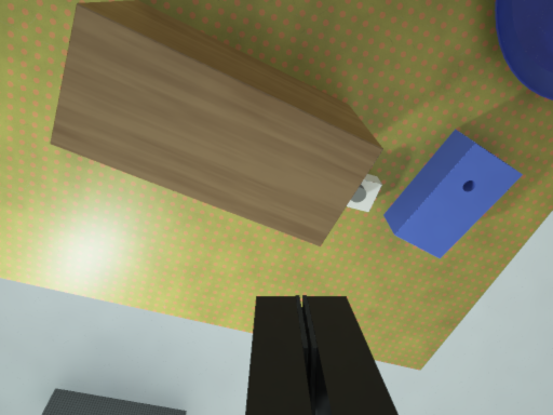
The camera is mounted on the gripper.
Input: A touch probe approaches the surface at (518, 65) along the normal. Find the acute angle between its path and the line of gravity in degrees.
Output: 35
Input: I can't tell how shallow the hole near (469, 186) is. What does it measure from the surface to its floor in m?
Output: 0.014
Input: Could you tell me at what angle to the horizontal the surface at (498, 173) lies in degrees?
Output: 0
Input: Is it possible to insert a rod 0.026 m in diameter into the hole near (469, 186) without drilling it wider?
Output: No
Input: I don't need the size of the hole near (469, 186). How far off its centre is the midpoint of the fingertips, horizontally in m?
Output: 0.208
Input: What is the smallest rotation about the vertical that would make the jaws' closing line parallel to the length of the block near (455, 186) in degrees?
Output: 60
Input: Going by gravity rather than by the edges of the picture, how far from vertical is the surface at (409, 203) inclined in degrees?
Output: 0
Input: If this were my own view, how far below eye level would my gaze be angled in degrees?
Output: 60
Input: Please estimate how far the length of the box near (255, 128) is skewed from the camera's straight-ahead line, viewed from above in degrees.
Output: 61
